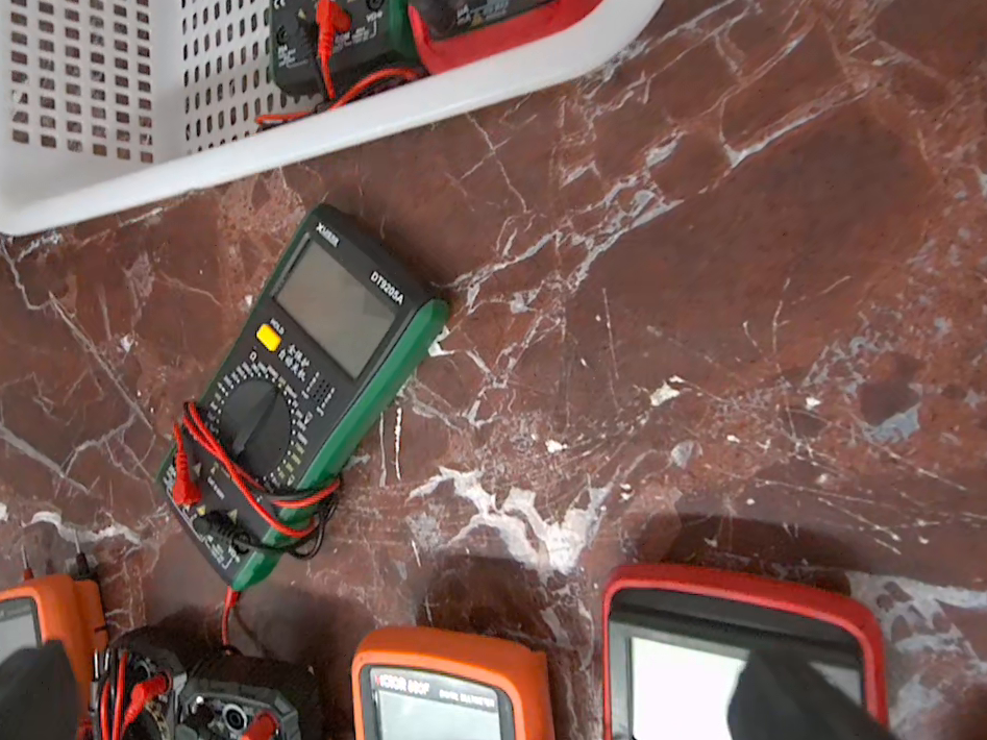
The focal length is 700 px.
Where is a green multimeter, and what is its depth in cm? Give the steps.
Location: (341, 327)
Edge pixels: (199, 544), (387, 252)
Span in the image = sqrt((387 - 199)^2 + (544 - 252)^2) = 347 px
Physical span: about 16.0 cm
Distance from the camera = focal length * physical span / span in the image = 700 * 16.0 / 347 = 32.3 cm
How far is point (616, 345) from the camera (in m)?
0.294
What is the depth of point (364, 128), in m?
0.238
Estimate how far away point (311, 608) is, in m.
0.367
